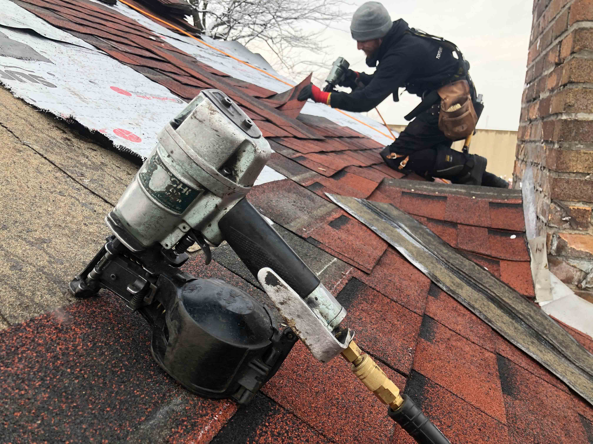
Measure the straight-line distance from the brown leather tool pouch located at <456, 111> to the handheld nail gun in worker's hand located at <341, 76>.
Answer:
I'd say 0.61 metres.
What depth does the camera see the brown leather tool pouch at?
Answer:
Looks like 2.28 metres.
